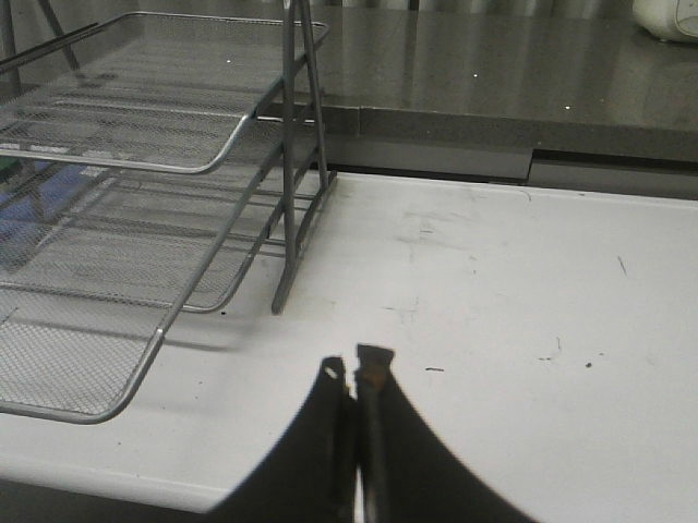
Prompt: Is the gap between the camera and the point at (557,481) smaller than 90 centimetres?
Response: Yes

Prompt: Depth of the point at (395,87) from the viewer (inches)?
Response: 29 inches

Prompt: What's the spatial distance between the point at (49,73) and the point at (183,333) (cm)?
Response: 31 centimetres

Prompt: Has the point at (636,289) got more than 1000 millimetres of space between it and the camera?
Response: No

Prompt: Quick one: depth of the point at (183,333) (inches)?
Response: 19 inches

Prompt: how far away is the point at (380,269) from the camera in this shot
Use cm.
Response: 56 centimetres

